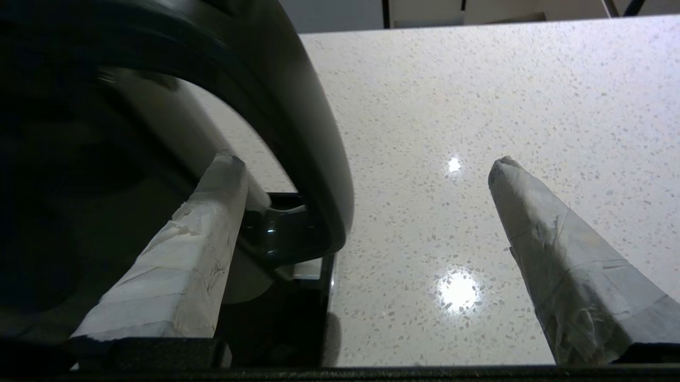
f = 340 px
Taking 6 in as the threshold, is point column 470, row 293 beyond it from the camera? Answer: yes
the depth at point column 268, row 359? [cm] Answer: Around 23.6 cm.
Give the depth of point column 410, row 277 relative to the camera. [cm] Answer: About 26.1 cm.
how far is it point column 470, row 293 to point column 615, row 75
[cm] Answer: Approximately 26.7 cm.
